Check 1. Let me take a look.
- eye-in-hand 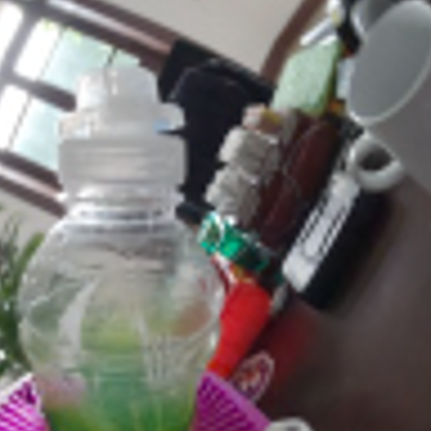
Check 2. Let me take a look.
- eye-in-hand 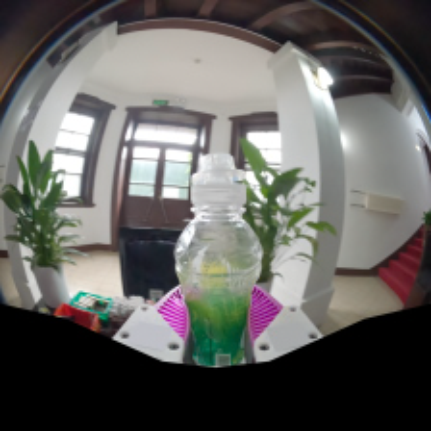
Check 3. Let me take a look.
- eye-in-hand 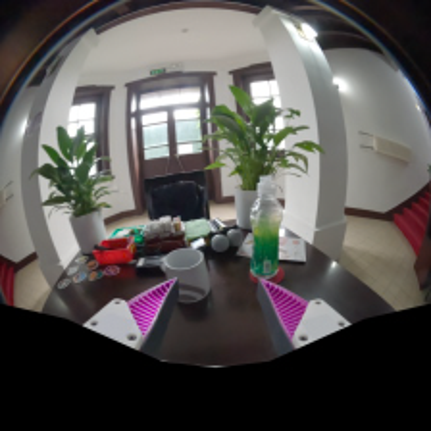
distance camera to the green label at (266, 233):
291 mm
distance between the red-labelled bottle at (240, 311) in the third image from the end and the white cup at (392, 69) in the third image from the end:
249 mm
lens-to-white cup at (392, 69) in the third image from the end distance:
209 mm
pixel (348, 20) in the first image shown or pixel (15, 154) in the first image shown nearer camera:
Pixel (348, 20) in the first image shown
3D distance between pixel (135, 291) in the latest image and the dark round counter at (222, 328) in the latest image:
234 mm
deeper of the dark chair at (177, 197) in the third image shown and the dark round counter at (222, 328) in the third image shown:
The dark chair
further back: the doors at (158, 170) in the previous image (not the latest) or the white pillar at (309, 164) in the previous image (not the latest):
The doors
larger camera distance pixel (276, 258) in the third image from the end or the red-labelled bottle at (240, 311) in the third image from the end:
Pixel (276, 258) in the third image from the end
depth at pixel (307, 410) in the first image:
258 mm
